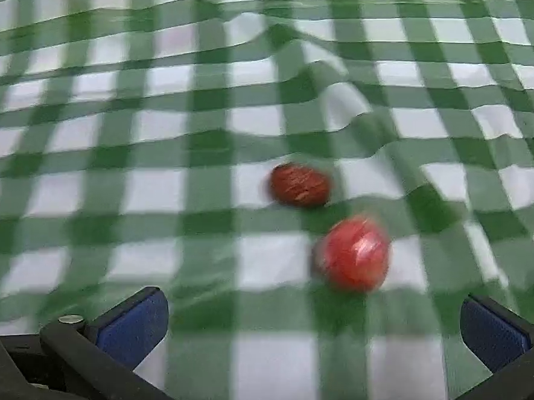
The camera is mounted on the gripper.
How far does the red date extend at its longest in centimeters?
Approximately 3.4 centimetres.
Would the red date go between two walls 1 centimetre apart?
No.
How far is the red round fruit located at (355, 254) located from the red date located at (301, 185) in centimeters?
5.6 centimetres
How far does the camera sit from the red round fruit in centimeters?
I'd say 18.7 centimetres.
